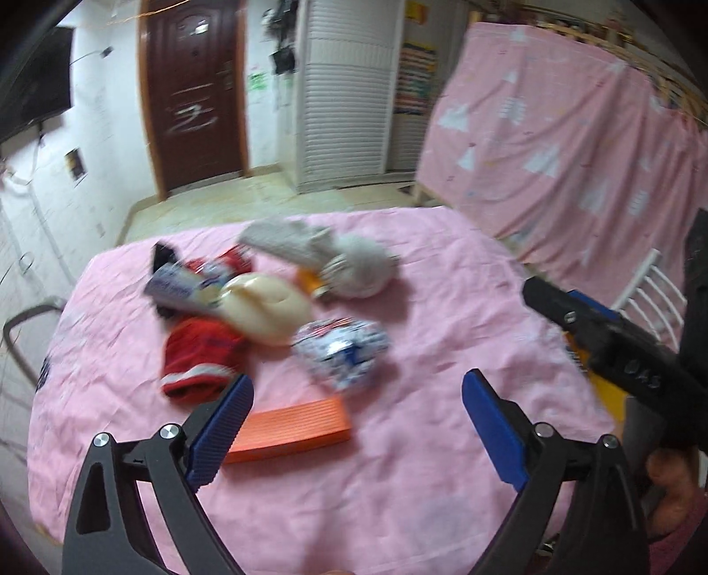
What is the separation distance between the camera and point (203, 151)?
185.9 centimetres

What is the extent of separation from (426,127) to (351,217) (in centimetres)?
233.8

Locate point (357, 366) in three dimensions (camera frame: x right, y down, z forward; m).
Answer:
(0.002, 0.042, 0.172)

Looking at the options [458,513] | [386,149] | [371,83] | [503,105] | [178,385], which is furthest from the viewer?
[386,149]

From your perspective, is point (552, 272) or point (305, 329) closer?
point (305, 329)

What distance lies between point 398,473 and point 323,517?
2.13 inches

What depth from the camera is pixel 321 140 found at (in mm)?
1740

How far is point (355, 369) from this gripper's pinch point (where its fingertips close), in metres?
0.042

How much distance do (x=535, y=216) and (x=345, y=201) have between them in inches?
52.66

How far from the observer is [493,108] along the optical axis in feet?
3.495

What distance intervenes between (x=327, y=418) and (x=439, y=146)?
1733 millimetres

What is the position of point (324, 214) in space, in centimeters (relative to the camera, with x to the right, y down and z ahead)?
(-4.0, -11.3, 34.2)

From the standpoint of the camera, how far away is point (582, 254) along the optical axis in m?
0.960

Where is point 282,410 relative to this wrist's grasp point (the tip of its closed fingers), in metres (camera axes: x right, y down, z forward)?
(-0.043, 0.030, 0.018)

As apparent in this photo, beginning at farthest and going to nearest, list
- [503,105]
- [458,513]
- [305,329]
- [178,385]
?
[503,105]
[305,329]
[178,385]
[458,513]

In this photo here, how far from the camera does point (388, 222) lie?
13.28 inches

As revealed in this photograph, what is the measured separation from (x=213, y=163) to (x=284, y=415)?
101.85 inches

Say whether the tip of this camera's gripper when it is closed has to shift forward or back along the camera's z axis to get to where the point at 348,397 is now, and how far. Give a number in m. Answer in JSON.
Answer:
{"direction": "forward", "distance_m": 0.049}

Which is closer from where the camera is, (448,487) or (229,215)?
(448,487)

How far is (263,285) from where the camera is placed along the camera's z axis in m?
0.191

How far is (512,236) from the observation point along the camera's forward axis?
1.221m

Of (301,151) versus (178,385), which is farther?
(301,151)

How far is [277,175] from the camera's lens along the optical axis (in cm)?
224.1

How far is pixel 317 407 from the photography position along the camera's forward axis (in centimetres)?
15.4

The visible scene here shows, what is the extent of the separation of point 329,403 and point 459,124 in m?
1.686

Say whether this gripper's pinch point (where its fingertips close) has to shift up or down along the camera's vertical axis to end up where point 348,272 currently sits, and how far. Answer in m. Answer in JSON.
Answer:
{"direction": "up", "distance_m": 0.058}

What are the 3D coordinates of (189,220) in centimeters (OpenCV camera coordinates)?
(-123.3, -60.5, 168.9)
